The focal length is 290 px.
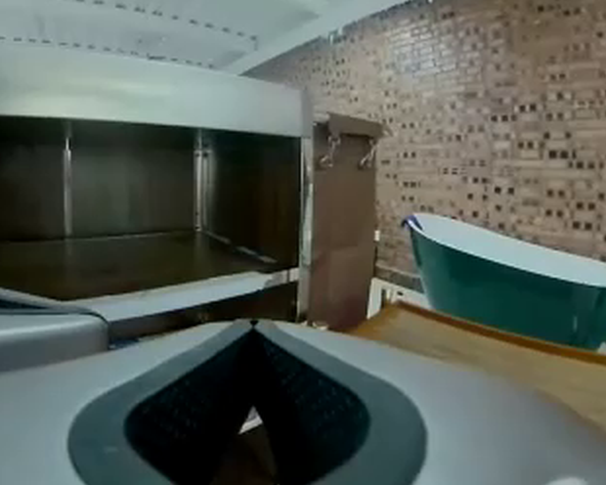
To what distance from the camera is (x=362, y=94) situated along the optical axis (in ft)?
8.18

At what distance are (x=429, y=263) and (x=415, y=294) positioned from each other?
2.749 feet

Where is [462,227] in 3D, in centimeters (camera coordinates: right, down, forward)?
(107.3, -6.7, 192.2)

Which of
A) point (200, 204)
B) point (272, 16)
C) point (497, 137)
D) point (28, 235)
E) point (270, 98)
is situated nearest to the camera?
point (270, 98)

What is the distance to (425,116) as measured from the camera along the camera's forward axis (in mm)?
2131

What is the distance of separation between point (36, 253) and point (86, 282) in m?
0.21

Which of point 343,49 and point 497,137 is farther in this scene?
point 343,49

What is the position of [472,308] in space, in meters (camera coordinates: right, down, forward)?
(0.878, 0.363, 1.496)

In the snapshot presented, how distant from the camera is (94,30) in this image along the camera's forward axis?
104.15 inches

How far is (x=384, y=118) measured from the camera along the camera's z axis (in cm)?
239.0

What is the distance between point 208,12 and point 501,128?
3314 millimetres

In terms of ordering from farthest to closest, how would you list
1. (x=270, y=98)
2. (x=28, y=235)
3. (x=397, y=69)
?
(x=397, y=69) → (x=28, y=235) → (x=270, y=98)

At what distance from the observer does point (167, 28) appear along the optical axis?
2.82 metres

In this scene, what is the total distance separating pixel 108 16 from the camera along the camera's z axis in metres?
2.33

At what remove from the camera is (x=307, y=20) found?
108.02 inches

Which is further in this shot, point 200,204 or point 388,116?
point 388,116

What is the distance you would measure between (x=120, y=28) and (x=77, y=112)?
410.9 centimetres

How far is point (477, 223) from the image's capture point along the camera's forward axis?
2.03 metres

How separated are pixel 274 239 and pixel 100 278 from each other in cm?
31.3

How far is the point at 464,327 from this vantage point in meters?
0.57

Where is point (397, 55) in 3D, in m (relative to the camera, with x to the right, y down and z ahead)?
(0.857, -1.533, 2.156)

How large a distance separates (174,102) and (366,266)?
0.56 metres

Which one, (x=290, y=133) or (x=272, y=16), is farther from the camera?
(x=272, y=16)
